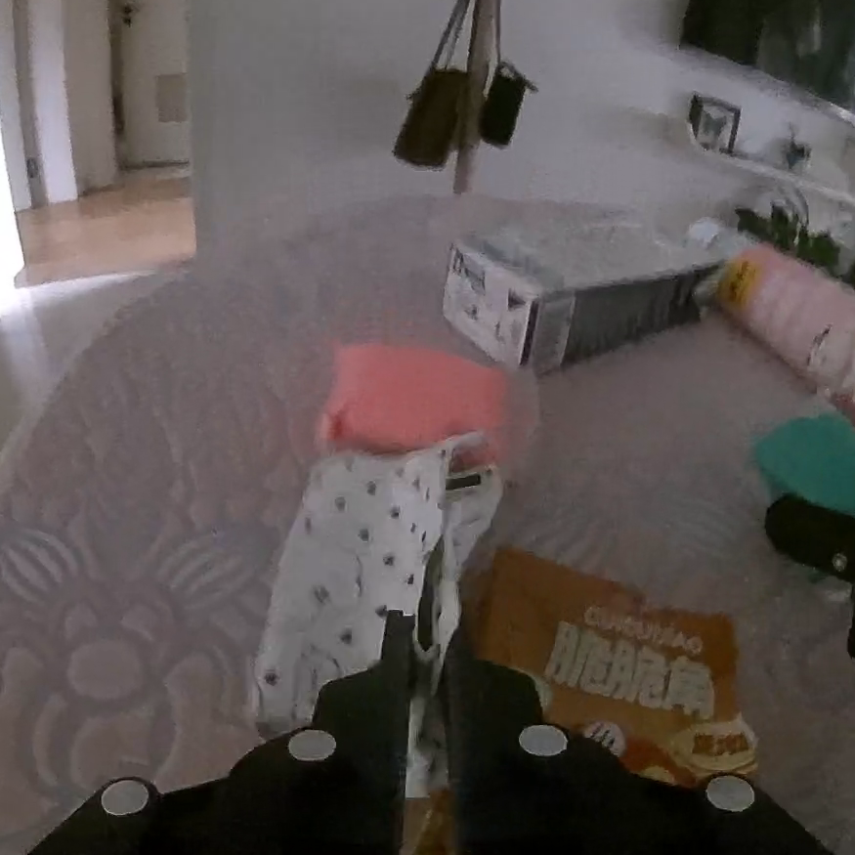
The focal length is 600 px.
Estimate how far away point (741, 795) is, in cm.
6.2
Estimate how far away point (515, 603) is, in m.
0.151
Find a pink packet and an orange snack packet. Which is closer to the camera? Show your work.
Pink packet: pixel (416, 399), depth ≈ 18.1 cm
Orange snack packet: pixel (626, 672), depth ≈ 14.2 cm
Comparison: 14.2 < 18.1
Answer: orange snack packet
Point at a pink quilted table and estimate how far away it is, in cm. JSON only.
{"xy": [89, 575], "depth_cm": 14.8}
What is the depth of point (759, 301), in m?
0.259
